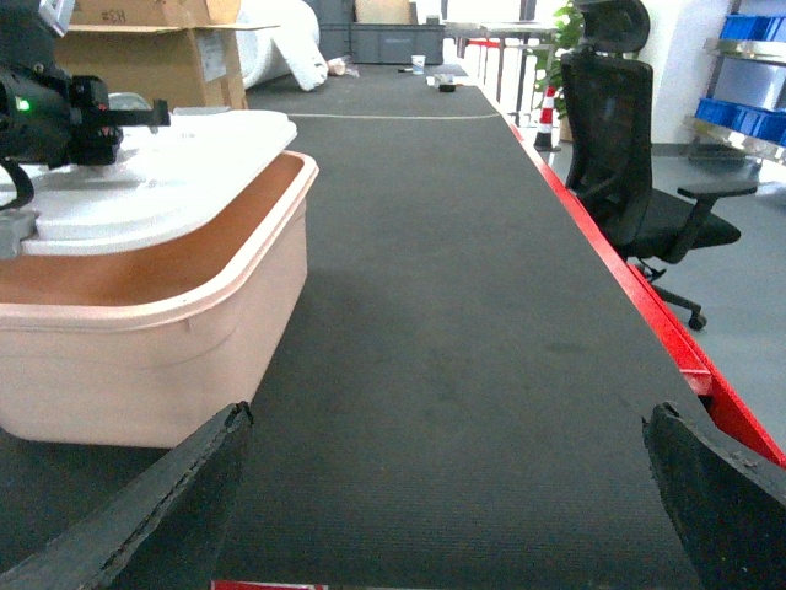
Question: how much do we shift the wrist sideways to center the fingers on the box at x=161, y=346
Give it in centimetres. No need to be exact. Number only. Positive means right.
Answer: -15

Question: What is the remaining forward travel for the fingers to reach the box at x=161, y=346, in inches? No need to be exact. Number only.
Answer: 6

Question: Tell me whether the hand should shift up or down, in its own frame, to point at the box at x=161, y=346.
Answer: down

